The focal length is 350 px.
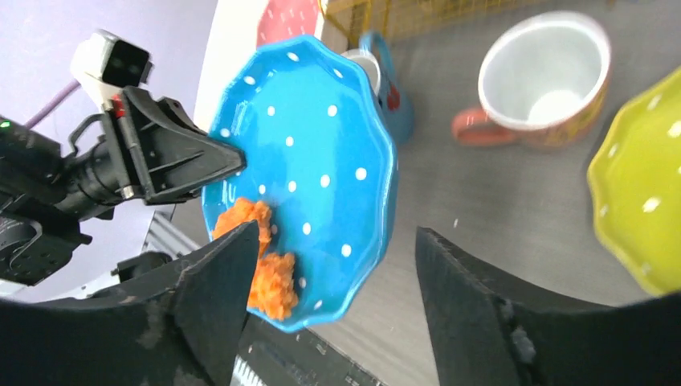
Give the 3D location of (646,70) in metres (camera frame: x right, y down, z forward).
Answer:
(0.252, -0.102, 0.285)

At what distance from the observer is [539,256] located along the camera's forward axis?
307mm

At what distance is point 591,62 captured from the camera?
234 millimetres

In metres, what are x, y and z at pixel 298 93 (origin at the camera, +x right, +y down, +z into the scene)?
(-0.031, -0.070, 0.243)

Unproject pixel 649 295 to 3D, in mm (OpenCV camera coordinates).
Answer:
(229, 76, 257)

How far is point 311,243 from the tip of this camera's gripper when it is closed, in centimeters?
8.7

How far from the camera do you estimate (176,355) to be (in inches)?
3.07

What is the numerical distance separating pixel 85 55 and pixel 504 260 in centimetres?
41.8

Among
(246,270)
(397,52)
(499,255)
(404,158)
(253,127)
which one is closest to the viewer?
(246,270)

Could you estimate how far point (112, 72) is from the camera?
12.00 inches

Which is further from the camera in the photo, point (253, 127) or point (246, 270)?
point (253, 127)

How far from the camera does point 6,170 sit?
0.271 meters

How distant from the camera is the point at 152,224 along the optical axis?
786 mm

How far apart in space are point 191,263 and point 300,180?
15.1 cm

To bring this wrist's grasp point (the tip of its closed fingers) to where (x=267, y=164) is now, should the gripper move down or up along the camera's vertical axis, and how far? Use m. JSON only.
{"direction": "up", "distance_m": 0.040}

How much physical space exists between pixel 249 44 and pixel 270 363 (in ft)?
1.802

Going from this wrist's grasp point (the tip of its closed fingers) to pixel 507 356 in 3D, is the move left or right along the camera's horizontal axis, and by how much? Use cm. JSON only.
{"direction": "right", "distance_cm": 3.6}

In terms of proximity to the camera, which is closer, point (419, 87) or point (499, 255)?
point (499, 255)

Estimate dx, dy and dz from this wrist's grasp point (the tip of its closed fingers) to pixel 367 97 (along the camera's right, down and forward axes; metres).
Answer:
(0.016, -0.068, 0.036)

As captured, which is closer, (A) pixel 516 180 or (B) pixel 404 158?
(A) pixel 516 180

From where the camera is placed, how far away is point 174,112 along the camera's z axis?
12.59 inches

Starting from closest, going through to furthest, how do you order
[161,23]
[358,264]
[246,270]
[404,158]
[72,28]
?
[246,270] < [358,264] < [404,158] < [72,28] < [161,23]

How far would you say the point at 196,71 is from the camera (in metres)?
0.769

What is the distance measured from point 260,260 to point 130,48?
0.236 m

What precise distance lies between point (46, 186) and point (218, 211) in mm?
152

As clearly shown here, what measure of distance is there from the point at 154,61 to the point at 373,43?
0.546m

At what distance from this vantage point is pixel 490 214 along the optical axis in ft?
1.114
